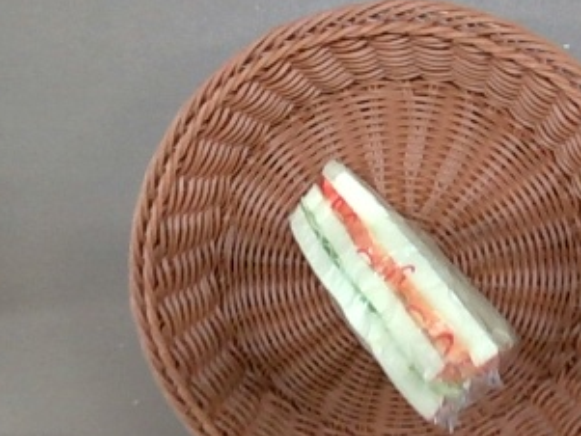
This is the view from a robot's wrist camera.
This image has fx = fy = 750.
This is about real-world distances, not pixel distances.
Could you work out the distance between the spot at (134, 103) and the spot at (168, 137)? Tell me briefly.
It comes to 2.9 inches.
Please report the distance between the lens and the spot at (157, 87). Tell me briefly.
18.0 inches or so.
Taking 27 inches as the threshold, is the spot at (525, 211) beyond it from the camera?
nope
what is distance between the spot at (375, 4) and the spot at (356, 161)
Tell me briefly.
~3.6 inches
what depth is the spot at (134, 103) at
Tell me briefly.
The spot at (134, 103) sits about 18.2 inches away.
